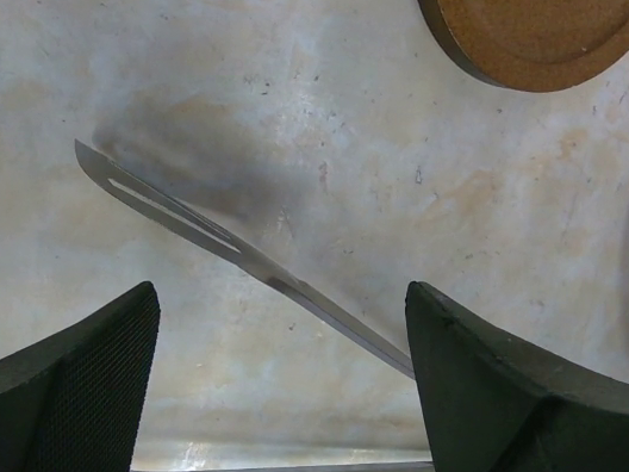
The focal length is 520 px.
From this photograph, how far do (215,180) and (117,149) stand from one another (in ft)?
0.106

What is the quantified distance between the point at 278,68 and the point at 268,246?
61 mm

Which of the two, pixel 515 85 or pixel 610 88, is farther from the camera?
pixel 610 88

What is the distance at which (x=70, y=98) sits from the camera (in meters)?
0.143

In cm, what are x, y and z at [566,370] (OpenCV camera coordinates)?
(4.1, 2.2, 8.8)

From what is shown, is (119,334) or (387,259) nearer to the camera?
(119,334)

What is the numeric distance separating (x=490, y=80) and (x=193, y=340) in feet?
0.467

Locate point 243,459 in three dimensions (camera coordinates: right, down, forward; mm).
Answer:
(-30, 95, 218)

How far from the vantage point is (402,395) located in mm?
238

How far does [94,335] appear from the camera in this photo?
9.9 cm

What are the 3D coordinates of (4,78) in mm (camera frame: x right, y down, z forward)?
(-86, -44, 135)

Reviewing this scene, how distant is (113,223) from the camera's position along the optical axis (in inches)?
6.35

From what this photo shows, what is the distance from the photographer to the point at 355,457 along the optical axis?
0.796 feet

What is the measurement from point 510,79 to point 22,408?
0.178m

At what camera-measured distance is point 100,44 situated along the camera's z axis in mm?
141

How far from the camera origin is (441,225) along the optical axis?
21.0 cm

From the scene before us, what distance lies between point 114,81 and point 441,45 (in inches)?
4.31

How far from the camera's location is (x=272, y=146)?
6.76 inches

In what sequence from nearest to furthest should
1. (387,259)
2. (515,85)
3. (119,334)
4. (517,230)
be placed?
(119,334) < (515,85) < (387,259) < (517,230)

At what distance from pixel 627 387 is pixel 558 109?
0.517 ft

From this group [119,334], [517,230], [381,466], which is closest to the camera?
[119,334]

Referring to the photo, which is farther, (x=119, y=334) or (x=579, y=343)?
(x=579, y=343)

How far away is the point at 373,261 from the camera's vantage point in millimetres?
204
